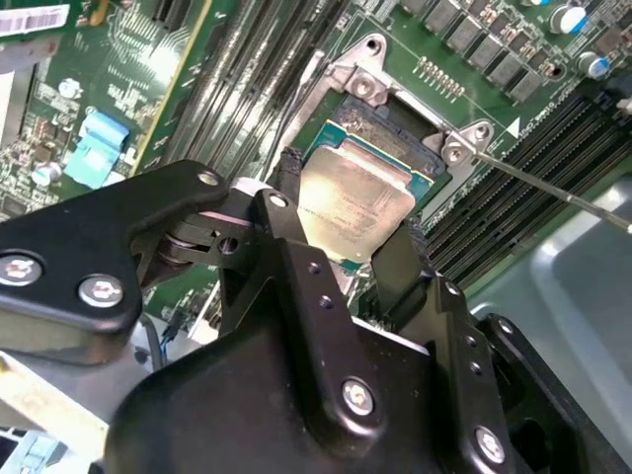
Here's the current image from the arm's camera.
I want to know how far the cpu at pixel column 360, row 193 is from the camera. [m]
0.141 meters
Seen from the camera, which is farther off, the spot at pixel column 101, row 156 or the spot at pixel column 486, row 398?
the spot at pixel column 101, row 156
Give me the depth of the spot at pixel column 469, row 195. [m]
0.174 meters
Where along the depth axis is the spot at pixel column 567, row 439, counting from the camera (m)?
0.084 meters
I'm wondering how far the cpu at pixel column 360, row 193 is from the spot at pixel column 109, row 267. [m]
0.093 meters
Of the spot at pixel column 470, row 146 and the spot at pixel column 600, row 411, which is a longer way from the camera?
the spot at pixel column 470, row 146
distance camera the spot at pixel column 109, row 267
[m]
0.066 meters
